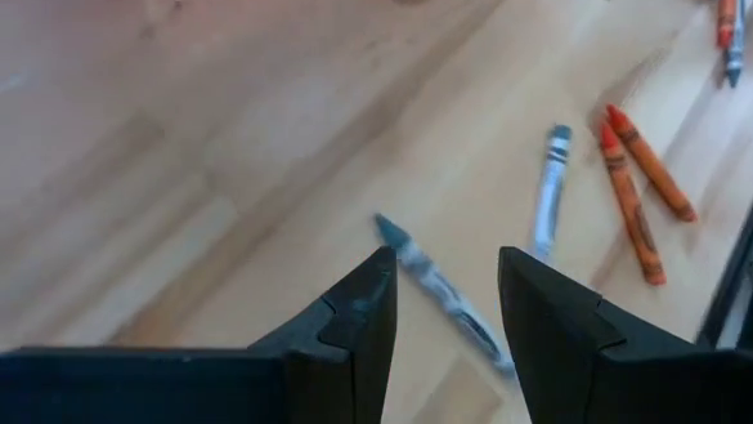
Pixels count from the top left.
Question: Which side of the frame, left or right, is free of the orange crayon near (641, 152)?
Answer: Left.

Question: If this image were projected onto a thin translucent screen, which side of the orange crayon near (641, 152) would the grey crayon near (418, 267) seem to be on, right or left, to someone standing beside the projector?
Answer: Left.

